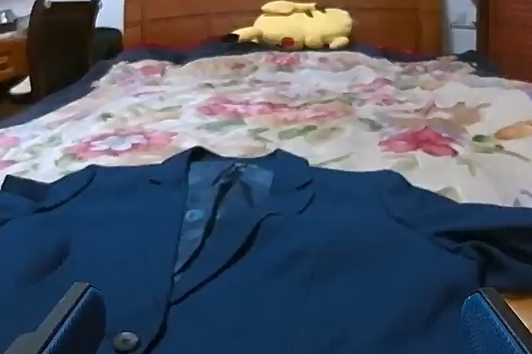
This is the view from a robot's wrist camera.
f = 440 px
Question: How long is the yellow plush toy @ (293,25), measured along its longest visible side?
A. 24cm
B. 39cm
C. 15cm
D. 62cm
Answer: B.

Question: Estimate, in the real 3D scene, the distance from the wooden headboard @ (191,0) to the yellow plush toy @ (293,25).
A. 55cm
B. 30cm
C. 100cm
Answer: A.

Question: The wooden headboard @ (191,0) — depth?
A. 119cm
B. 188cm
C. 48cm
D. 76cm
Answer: B.

